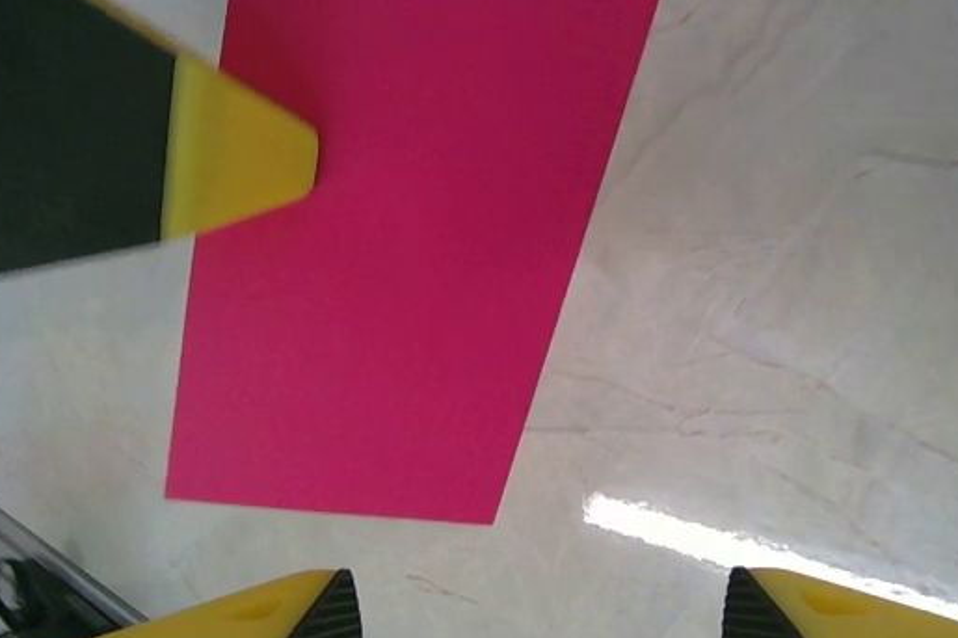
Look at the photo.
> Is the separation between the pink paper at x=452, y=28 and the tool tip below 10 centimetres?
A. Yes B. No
B
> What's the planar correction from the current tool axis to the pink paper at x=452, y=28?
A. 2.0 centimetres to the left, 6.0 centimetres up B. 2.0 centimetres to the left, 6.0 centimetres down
A
